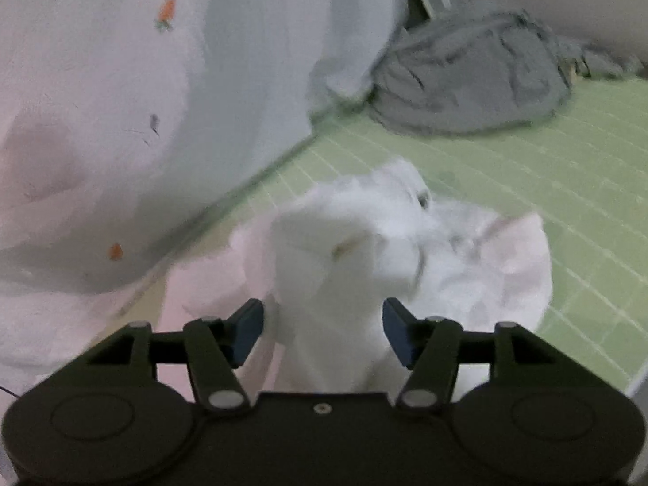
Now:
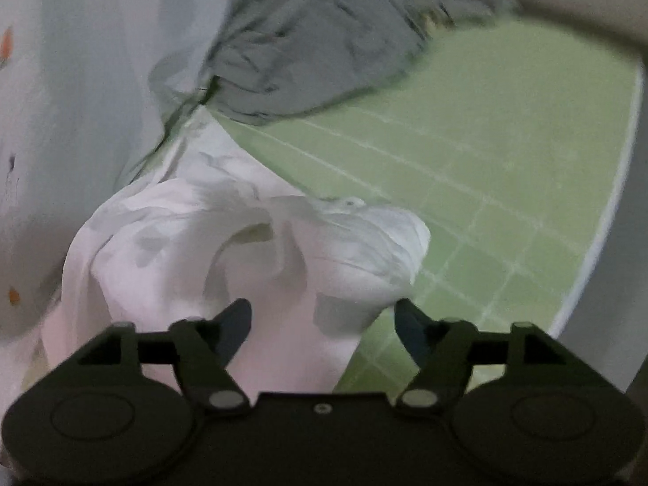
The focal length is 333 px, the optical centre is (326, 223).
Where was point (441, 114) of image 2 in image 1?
[587, 153]
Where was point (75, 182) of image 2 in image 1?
[214, 155]
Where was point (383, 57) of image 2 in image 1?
[541, 96]
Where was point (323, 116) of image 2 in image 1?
[484, 139]
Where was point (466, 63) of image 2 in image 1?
[604, 113]
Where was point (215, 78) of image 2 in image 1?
[376, 88]
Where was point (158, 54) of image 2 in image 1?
[323, 53]
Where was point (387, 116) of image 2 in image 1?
[542, 148]
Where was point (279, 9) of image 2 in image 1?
[448, 36]
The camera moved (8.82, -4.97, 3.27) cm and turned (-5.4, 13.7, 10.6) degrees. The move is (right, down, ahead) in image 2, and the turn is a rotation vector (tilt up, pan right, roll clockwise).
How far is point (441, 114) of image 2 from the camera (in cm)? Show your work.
In image 1: (587, 153)
Lens distortion: too large to triangulate
Depth by eye ≈ 30.7 cm
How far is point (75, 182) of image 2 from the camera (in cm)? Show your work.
In image 1: (214, 155)
Lens distortion: too large to triangulate
Depth by eye ≈ 46.6 cm
